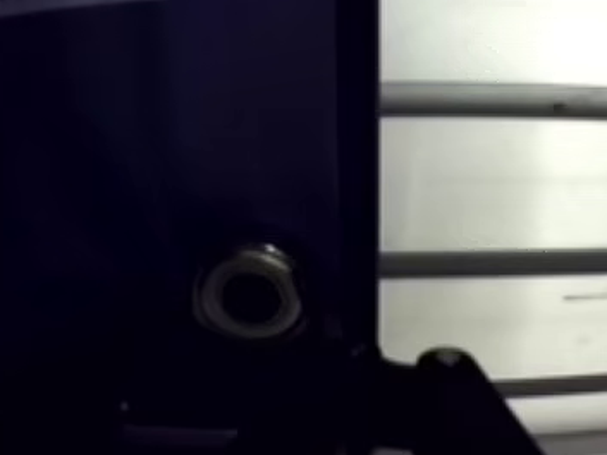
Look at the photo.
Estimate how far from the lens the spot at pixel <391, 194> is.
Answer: about 18.0 centimetres
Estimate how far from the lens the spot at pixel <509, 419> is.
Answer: about 10.6 centimetres
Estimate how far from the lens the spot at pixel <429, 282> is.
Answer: about 19.3 centimetres
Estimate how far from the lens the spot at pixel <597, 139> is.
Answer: about 16.8 centimetres
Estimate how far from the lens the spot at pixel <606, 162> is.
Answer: about 17.0 centimetres
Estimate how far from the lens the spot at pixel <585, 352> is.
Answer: about 20.1 centimetres
